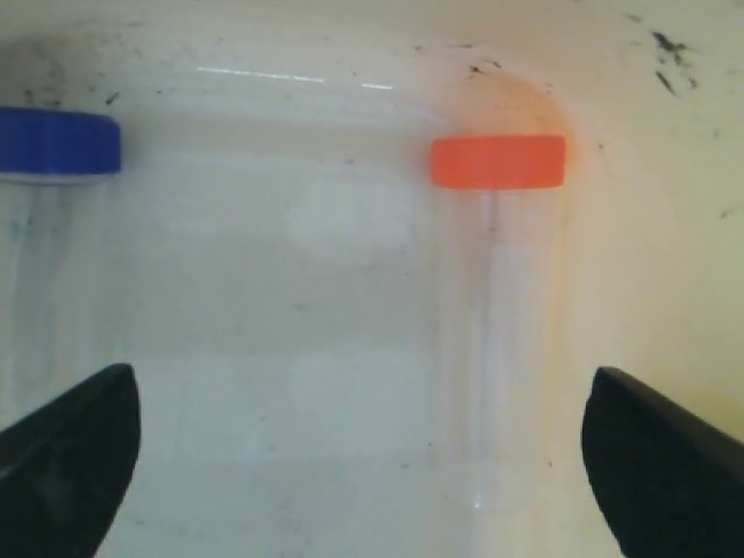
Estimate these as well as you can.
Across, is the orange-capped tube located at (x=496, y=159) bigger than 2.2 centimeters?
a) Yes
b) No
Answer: a
